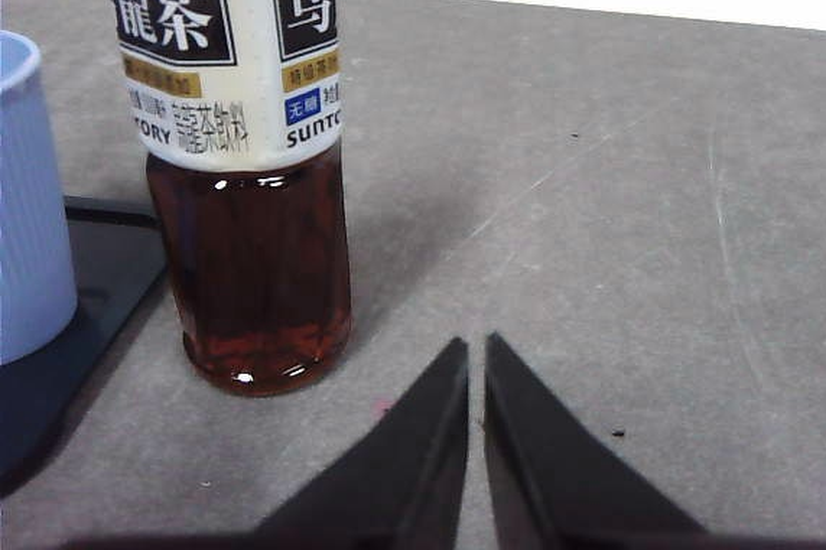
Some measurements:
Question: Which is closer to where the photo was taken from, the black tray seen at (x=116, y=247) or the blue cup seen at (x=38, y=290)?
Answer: The blue cup

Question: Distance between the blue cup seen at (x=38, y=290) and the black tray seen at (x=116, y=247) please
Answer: 6.7 cm

